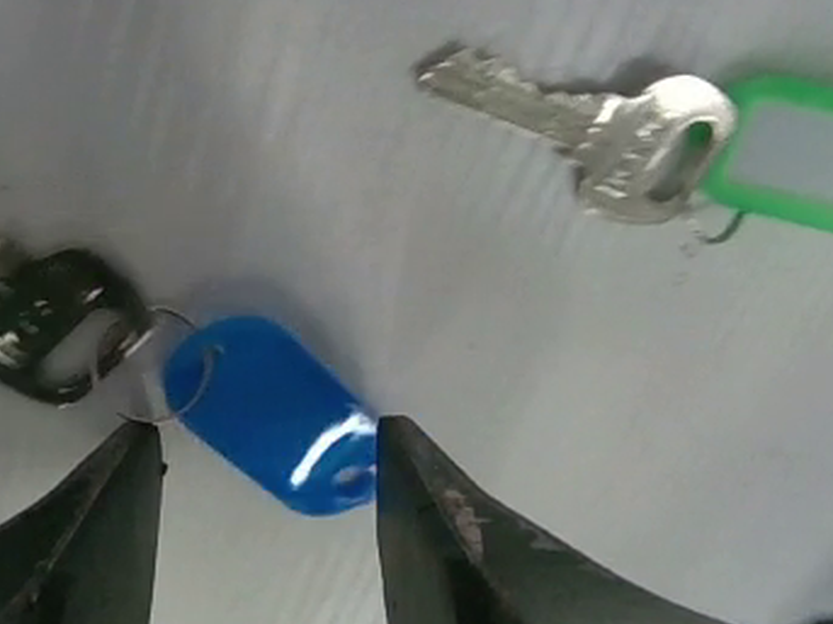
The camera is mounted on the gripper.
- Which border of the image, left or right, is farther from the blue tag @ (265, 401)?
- right
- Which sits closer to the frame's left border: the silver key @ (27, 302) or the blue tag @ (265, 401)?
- the silver key
